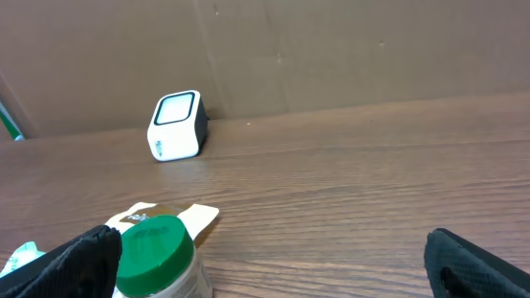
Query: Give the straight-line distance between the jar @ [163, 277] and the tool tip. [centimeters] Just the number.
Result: 18.6
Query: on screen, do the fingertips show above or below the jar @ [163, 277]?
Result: above
